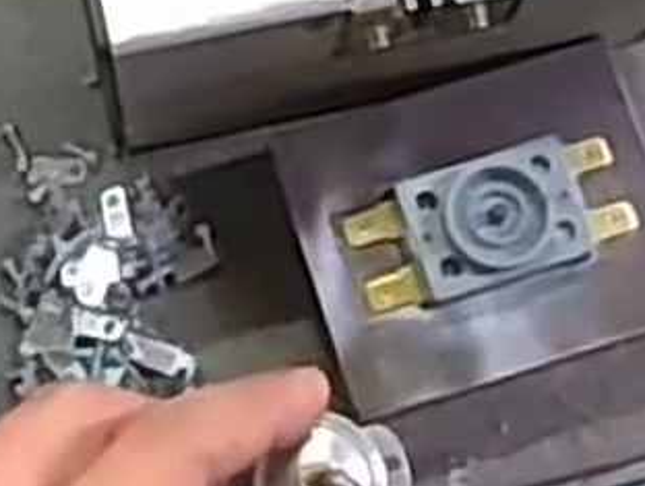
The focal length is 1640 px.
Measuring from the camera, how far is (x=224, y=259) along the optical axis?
378mm

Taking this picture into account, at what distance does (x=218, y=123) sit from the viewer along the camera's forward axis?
374 mm

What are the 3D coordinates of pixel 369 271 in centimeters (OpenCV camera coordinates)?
(1.0, 0.6, 35.8)

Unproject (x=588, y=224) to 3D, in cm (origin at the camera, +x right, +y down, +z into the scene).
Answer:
(5.7, -0.4, 35.8)

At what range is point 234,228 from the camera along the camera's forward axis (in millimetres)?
380

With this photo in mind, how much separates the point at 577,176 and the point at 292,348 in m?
0.074

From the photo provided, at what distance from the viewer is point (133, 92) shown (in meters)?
0.374

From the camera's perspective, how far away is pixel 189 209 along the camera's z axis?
14.94 inches

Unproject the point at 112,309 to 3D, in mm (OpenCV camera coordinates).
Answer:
(-48, 15, 370)

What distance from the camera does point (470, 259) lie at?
1.139 feet

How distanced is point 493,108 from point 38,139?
0.347 ft

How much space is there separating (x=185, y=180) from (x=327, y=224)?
4.0cm

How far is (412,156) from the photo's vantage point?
35.7 cm

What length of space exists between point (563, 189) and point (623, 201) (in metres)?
0.017

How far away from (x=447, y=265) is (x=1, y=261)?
0.102 meters

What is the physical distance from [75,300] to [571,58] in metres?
0.124

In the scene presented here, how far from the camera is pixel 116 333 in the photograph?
370 mm

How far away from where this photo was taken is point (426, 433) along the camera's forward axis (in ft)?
1.227
